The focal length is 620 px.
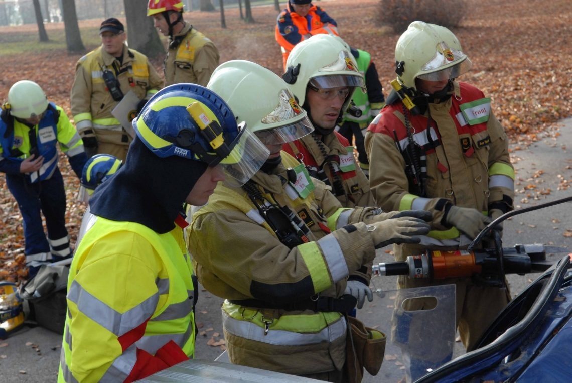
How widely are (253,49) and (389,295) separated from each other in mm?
20122

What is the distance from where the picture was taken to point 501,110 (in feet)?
39.5

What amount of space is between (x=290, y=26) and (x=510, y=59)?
11706 millimetres

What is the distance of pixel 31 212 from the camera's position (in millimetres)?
6242

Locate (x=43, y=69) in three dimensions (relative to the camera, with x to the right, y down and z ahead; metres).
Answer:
(-8.32, -4.20, 21.22)

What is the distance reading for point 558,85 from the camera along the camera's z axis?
13.9 metres

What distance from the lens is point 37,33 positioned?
33250 mm

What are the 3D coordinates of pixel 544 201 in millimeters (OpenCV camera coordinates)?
(3181, 117, 7629)

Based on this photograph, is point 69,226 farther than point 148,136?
Yes

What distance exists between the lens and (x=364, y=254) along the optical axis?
2465mm

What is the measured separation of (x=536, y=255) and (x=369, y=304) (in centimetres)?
85

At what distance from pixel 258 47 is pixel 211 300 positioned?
1780 centimetres

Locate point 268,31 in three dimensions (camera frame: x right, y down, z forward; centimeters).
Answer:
(-74, -688, 2659)

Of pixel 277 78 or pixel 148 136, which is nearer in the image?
pixel 148 136

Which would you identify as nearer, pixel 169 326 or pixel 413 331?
pixel 169 326

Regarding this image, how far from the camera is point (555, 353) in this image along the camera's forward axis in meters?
1.82

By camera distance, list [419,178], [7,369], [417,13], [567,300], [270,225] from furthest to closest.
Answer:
[417,13], [7,369], [419,178], [270,225], [567,300]

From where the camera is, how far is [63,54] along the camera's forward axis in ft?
79.5

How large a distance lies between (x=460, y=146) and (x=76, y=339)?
249 centimetres

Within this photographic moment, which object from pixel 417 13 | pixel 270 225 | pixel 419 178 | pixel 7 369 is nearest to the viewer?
pixel 270 225

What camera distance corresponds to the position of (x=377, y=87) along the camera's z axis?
6.79m

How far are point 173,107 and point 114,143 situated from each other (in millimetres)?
5214

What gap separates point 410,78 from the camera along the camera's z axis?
3.63 meters
